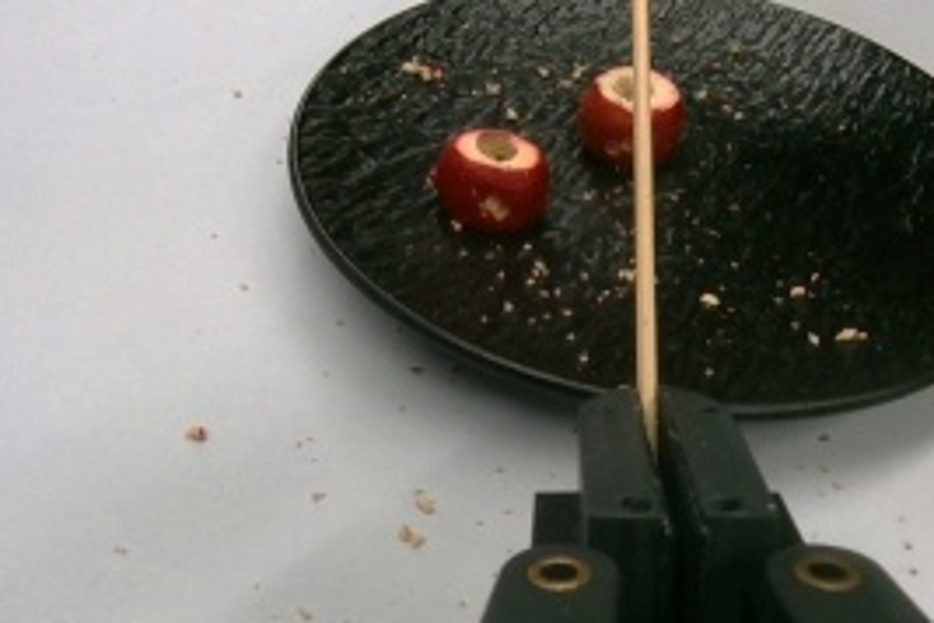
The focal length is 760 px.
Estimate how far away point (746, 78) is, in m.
0.26
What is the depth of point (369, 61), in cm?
23.1
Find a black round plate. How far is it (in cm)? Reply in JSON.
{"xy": [851, 243], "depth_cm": 21.2}
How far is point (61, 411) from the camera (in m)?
0.17
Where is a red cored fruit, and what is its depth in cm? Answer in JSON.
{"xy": [491, 173], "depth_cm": 18.8}
